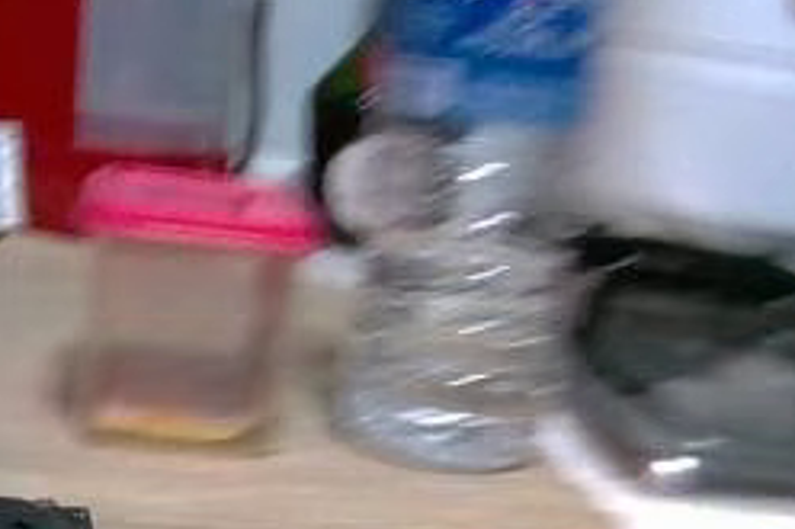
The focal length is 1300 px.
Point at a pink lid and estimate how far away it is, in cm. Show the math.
Location: (171, 206)
Edges: (80, 196), (316, 220)
Span in the image = √((316 − 80)² + (220 − 196)²) = 237 px
True span ≈ 6.4 cm
Distance = focal length × true span / span in the image = 1300 × 6.4 / 237 = 35.1 cm
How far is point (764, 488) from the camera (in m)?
0.382
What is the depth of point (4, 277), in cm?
51.0
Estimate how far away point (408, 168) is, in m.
0.355
